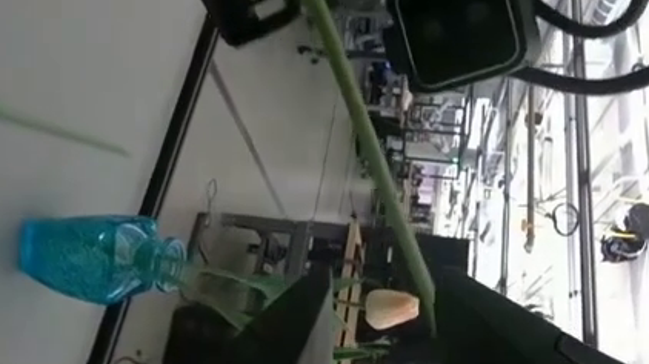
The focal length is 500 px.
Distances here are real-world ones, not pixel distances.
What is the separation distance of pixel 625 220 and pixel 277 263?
2634mm

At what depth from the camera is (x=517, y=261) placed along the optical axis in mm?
4091

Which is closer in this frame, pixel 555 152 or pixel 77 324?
pixel 77 324

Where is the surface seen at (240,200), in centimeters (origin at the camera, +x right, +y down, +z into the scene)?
(-53.0, 11.9, 317.1)

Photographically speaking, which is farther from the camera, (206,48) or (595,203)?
(595,203)

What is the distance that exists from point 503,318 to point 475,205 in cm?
452.4

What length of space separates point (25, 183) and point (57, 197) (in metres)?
0.04

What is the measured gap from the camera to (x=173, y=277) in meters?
0.40

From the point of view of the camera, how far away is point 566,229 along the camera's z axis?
154.70 inches

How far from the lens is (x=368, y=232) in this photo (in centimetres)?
325.1

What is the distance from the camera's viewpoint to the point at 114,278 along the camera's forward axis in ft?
1.26

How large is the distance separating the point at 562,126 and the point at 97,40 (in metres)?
4.45

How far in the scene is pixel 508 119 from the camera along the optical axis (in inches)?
177.64

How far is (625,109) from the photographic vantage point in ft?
12.92

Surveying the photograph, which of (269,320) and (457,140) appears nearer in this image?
(269,320)

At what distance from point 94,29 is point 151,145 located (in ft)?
0.50

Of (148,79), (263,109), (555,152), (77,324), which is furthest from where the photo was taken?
(555,152)

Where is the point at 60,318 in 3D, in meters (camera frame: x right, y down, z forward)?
(-0.247, 0.128, 0.463)

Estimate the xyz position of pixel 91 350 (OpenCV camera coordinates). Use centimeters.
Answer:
(-24.1, 17.5, 51.0)

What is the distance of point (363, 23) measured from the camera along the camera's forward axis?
172.28 inches

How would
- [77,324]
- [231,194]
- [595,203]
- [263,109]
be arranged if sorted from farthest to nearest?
[595,203] > [263,109] > [231,194] > [77,324]

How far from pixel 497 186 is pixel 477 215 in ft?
1.06

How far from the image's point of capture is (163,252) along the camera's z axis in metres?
0.39
